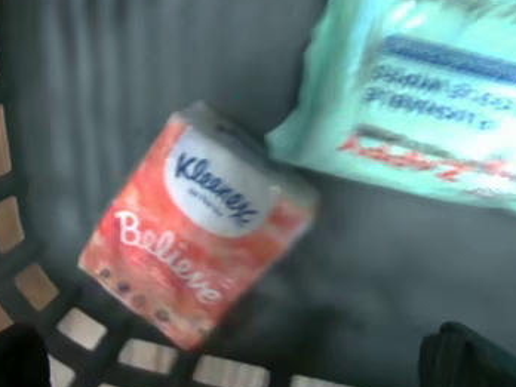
Q: Tell which is farther away: the mint-green tissue pack or the red-and-white packet.
A: the red-and-white packet
Q: How far from the mint-green tissue pack at pixel (509, 92) is the red-and-white packet at pixel (208, 214)?
A: about 3.8 in
Q: is the red-and-white packet thinner than 0.9 in across
(Y/N)
A: N
